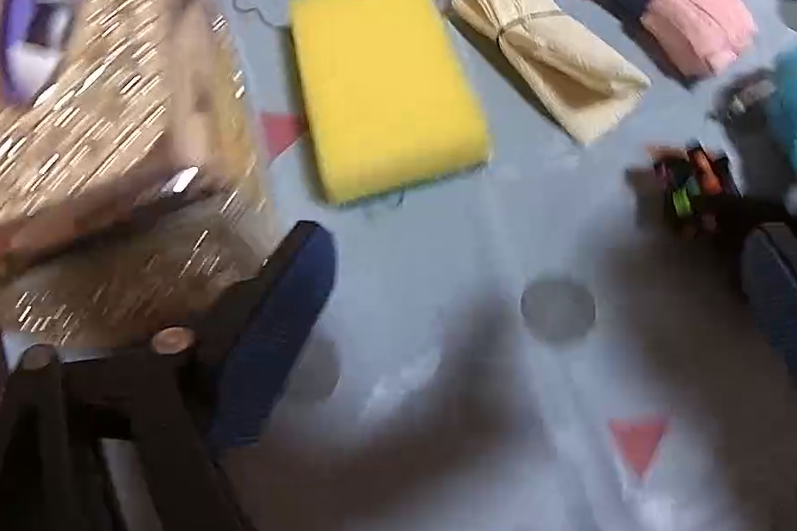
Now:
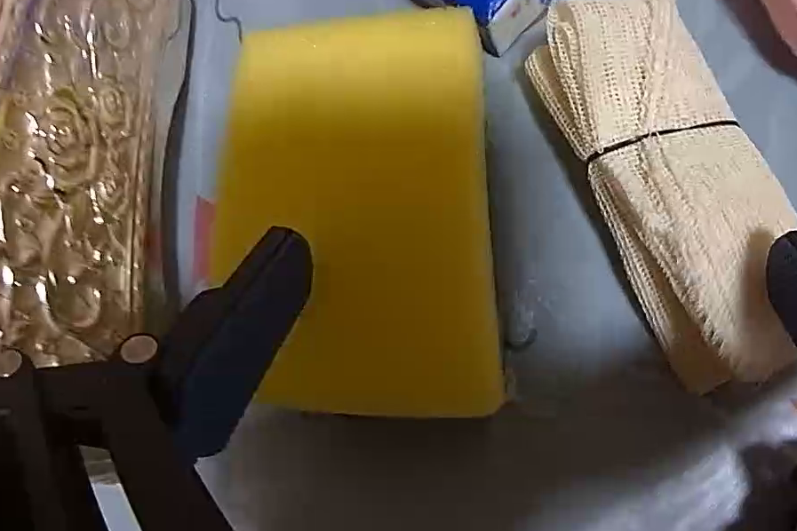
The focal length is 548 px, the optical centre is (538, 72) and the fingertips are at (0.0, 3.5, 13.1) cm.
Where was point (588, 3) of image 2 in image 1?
out of view
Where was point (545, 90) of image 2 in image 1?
[465, 11]
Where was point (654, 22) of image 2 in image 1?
out of view
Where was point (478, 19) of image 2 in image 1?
out of view
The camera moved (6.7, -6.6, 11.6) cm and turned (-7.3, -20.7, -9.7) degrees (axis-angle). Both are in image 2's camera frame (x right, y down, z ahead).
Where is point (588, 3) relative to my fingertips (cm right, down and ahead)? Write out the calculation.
Match in image 1: out of view, so can't triangulate
Depth ≈ 13.6 cm
Right of the camera = (x − centre x) × depth ÷ focal length = (588 − 538) × 13.6 ÷ 548 = 1.2 cm
Down from the camera = (y − centre y) × depth ÷ focal length = (3 − 72) × 13.6 ÷ 548 = -1.7 cm
Offset = (right, down, depth) − fingertips = (1.2, -1.7, 13.6) − (0.0, 3.5, 13.1) = (1.2, -5.2, 0.5) cm
Would the fingertips close on that exact spot? no
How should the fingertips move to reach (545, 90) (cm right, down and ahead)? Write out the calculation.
Match in image 1: (465, 11)
Lens distortion: small
Corrected for the turn = (465, 11) rotated by (7.3, 20.7, 9.7) degrees = (684, -58)
Disparity in y = -58 − 90 = -148 px
Pixels from centre = -58 − 72 = -130 px
Depth = (focal length × move down − pixels from centre × move ahead) ÷ disparity = (548 × (-6.6) − (-130) × 11.6) ÷ (-148) = (-3616.8 − (-1508)) ÷ (-148) = -2108.8 ÷ (-148) = 14.2 cm
Right of the camera = (x − centre x) × depth ÷ focal length = (545 − 538) × 14.2 ÷ 548 = 0.2 cm
Down from the camera = (y − centre y) × depth ÷ focal length = (90 − 72) × 14.2 ÷ 548 = 0.5 cm
Offset = (right, down, depth) − fingertips = (0.2, 0.5, 14.2) − (0.0, 3.5, 13.1) = (0.2, -3.0, 1.1) cm
Would the fingertips close on that exact spot? no
